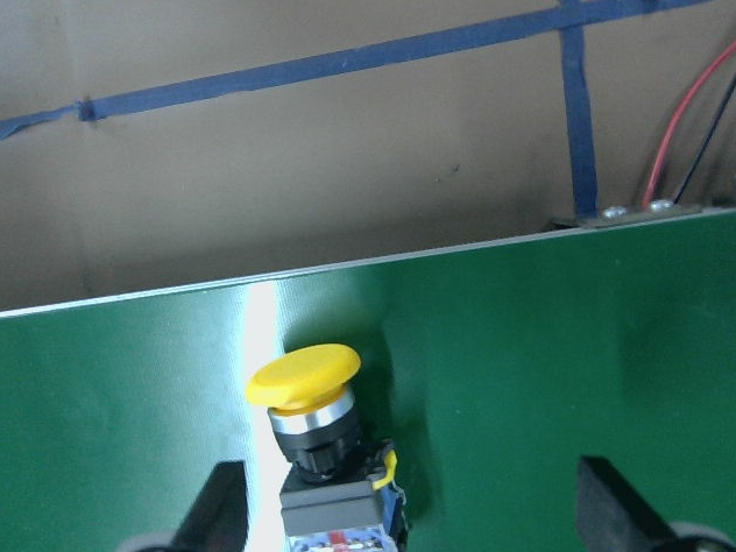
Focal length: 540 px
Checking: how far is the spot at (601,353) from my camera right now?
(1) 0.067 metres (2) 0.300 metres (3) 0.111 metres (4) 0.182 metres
4
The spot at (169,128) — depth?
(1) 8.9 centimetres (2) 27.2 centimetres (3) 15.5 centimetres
2
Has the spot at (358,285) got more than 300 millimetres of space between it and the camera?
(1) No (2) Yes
1
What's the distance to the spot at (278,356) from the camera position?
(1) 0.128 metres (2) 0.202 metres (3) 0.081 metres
2
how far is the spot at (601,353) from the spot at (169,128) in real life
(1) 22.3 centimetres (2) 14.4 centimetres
1
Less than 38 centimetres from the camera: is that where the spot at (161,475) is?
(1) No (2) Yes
2
